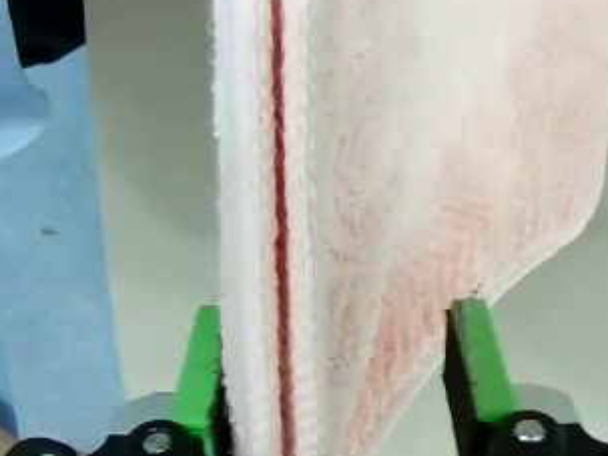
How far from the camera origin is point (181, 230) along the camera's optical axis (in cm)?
56.3

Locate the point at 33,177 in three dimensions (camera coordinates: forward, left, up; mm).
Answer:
(1631, 637, 106)

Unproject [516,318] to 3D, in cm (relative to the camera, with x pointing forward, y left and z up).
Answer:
(52.6, -15.7, -7.0)

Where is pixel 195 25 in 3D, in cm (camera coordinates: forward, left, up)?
(50.1, 7.8, 14.3)

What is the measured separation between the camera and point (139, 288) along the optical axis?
593 millimetres

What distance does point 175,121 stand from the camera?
0.531 m

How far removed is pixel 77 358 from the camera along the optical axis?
1785 millimetres

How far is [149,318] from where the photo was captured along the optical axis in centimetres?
60.1

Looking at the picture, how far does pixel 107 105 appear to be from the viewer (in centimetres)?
54.0

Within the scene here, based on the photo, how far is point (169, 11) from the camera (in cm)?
50.1

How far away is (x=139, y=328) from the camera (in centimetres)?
60.7

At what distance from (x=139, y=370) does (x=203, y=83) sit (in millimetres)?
264

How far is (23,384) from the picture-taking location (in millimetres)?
1872
